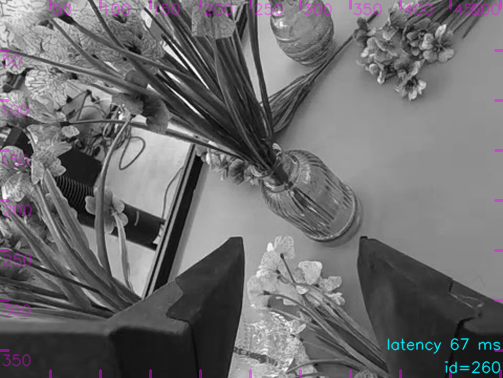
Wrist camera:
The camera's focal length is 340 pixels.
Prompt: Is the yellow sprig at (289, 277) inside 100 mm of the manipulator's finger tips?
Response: no

